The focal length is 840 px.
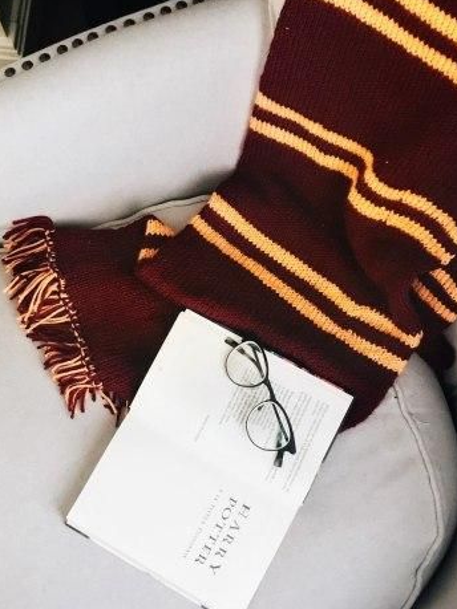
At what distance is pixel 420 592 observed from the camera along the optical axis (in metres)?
0.80

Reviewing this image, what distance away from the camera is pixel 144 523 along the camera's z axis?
30.3 inches

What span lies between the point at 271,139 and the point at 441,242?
0.63 ft

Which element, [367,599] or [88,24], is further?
[88,24]

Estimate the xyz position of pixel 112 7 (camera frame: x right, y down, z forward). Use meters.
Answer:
(-0.16, -0.41, 1.14)

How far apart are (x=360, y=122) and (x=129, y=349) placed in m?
0.31

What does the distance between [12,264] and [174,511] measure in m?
0.30

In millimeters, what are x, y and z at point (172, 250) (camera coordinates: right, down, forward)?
(-58, -56, 854)

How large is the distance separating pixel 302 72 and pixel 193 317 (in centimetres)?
26

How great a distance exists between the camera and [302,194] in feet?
2.79

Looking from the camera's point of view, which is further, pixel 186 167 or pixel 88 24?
pixel 88 24

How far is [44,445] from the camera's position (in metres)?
0.80

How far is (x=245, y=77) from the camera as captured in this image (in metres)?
0.82

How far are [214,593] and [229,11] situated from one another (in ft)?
1.76

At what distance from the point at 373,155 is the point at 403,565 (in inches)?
14.9

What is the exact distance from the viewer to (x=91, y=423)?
0.81 meters

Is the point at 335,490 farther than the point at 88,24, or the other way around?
the point at 88,24

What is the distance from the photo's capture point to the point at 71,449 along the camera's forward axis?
80 cm

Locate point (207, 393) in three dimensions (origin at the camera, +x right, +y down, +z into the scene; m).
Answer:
(-0.02, 0.09, 0.81)

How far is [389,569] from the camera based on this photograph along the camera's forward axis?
0.79m

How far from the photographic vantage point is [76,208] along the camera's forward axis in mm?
885
